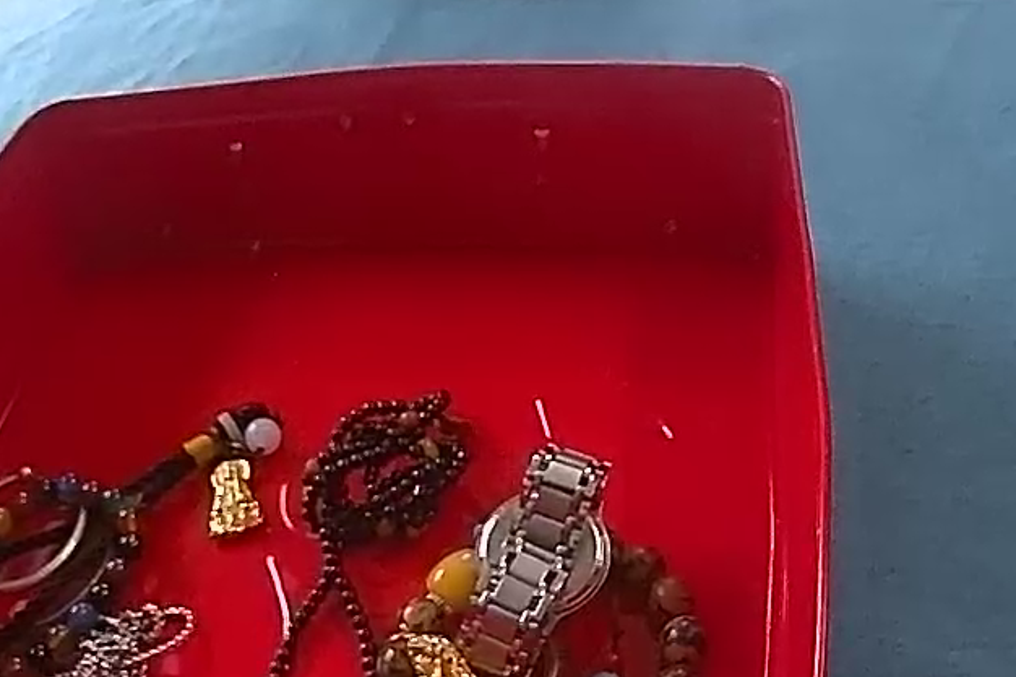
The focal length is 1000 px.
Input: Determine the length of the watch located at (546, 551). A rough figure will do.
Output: 2 in
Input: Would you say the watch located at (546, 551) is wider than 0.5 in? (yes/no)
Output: yes
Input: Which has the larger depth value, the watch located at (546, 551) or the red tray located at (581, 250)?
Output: the red tray
